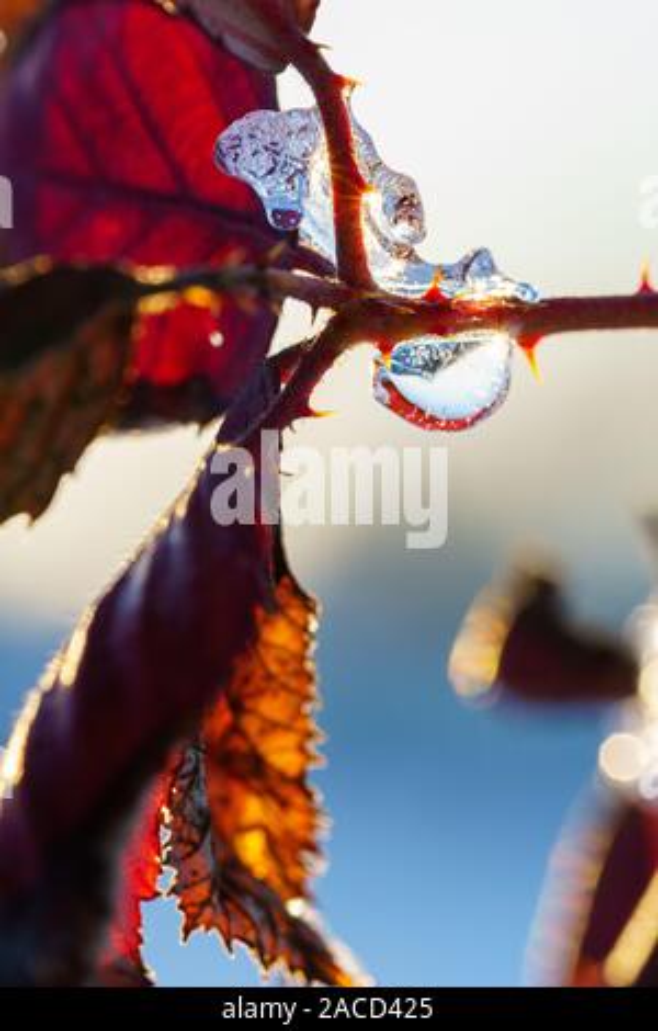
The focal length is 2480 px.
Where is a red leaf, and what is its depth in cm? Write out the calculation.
Location: (259, 803)
Opposite edges: (264, 966), (281, 553)
Span in the image = √((281 − 264)² + (966 − 553)²) = 413 px
Physical span ≈ 2.5 cm
Depth = focal length × physical span ÷ span in the image = 2480 × 2.5 ÷ 413 = 15.0 cm
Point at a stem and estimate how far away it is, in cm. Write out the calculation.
Location: (338, 165)
Opposite edges: (314, 44), (365, 288)
Span in the image = √((365 − 314)² + (288 − 44)²) = 249 px
Physical span ≈ 1.5 cm
Depth = focal length × physical span ÷ span in the image = 2480 × 1.5 ÷ 249 = 14.9 cm
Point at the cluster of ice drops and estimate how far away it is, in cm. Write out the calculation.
Location: (391, 257)
Opposite edges: (259, 112), (498, 404)
Span in the image = √((498 − 259)² + (404 − 112)²) = 377 px
Physical span ≈ 2.5 cm
Depth = focal length × physical span ÷ span in the image = 2480 × 2.5 ÷ 377 = 16.4 cm
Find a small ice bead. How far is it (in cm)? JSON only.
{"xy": [446, 378], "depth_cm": 16.9}
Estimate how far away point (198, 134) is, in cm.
16.5
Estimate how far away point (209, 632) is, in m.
0.121
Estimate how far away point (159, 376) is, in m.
0.161
